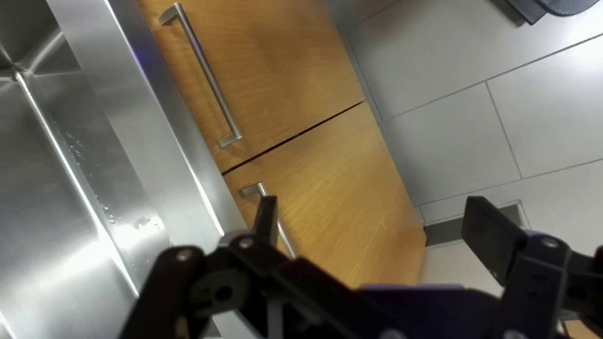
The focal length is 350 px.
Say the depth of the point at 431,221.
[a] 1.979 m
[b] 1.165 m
[b]
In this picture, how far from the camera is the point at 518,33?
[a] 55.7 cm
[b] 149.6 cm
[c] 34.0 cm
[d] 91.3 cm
[d]
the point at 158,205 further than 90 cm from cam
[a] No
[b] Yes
[a]
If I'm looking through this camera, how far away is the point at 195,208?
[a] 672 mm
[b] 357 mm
[b]
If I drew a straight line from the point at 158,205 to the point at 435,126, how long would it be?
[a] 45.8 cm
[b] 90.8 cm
[b]
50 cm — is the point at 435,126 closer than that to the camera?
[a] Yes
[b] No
[b]
